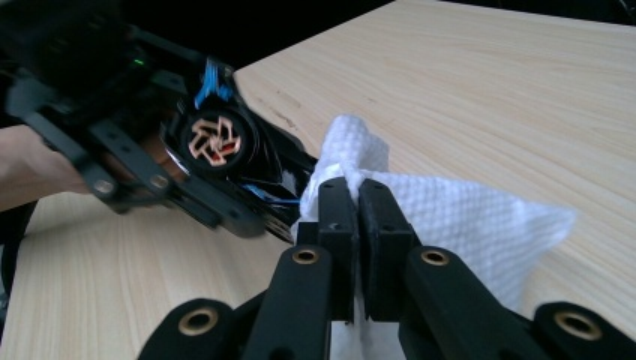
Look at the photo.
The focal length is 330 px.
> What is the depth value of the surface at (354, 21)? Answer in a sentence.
In camera coordinates, the surface at (354, 21) has a depth of 51.4 cm.
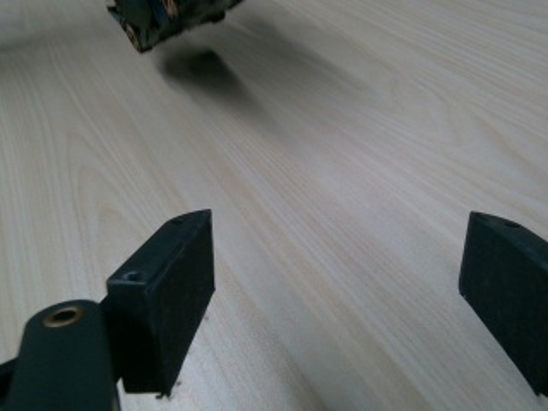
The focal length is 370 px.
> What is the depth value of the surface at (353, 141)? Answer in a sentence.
In camera coordinates, the surface at (353, 141) has a depth of 19.7 cm.
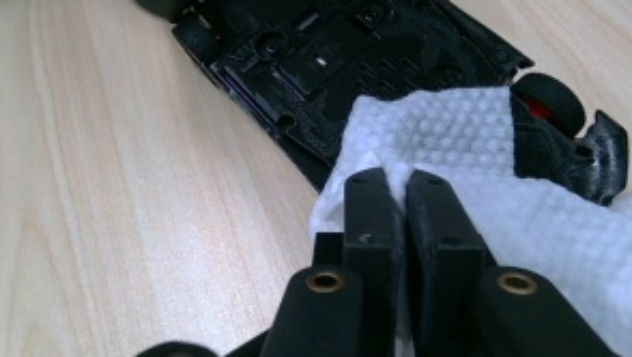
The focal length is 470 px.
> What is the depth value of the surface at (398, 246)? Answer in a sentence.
In camera coordinates, the surface at (398, 246) has a depth of 7.5 cm.
